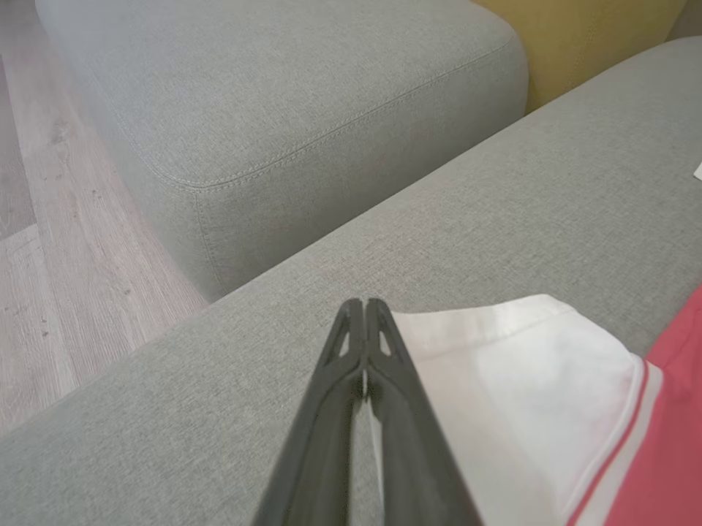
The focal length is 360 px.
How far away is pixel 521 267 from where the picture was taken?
0.703ft

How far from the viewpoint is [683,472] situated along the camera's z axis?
135 mm

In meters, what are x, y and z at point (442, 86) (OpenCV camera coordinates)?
(0.112, -0.217, 0.441)

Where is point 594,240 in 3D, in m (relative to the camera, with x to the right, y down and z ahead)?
(0.154, -0.014, 0.219)

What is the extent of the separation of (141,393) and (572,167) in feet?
1.09

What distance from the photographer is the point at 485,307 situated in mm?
188

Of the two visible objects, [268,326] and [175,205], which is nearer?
[268,326]

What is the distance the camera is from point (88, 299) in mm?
694

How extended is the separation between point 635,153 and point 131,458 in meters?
0.39

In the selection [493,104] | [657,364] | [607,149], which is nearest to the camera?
[657,364]

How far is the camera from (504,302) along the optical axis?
0.20 metres

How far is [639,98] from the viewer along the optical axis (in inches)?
12.70

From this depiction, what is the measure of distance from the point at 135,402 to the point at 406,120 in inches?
15.15

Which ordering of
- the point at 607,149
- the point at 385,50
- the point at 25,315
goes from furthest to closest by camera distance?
the point at 25,315, the point at 385,50, the point at 607,149

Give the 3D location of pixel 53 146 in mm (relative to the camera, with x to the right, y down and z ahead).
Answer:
(-843, -331, 1019)

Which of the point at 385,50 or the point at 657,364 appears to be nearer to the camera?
the point at 657,364

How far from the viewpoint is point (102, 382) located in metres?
0.22

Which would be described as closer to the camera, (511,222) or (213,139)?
(511,222)

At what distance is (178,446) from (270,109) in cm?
33.2

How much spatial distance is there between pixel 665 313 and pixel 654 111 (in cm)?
22.7

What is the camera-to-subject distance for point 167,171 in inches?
14.73

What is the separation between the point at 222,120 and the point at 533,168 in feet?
1.00

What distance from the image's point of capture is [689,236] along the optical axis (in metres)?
0.21
